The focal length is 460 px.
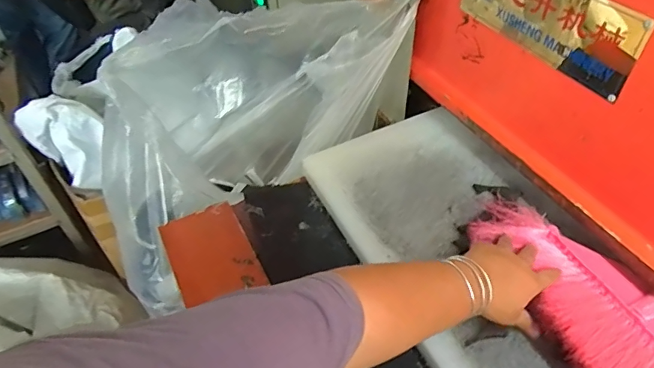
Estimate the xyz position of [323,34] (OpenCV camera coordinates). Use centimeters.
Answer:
(-0.5, -25.2, 76.5)

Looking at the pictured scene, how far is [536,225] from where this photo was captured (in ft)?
2.05

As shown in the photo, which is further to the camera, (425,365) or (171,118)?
(171,118)

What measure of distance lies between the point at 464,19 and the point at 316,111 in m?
0.29

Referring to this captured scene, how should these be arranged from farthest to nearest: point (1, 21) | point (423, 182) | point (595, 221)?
point (1, 21) > point (423, 182) > point (595, 221)

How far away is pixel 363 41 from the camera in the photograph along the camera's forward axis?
762mm

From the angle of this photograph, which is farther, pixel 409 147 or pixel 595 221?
pixel 409 147

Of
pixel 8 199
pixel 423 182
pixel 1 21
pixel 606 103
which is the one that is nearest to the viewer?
pixel 606 103

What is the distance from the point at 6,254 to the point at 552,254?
4.814 feet

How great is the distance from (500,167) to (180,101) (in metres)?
0.55

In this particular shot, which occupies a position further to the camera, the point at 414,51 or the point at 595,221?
the point at 414,51

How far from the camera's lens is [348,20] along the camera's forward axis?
0.76m

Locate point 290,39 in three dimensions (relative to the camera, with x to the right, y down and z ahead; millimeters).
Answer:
(-60, -241, 761)

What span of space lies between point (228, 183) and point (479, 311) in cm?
68.3

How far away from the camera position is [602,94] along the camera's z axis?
52.7cm

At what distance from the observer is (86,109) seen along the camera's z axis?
4.115ft

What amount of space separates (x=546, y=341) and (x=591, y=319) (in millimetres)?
56

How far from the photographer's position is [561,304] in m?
0.53

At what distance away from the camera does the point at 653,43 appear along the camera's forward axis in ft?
1.50

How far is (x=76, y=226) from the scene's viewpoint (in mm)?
1401

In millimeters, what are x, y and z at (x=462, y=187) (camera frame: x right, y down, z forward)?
(214, 5, 712)

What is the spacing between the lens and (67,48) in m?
1.61

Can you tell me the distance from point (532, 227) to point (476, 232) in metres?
0.08
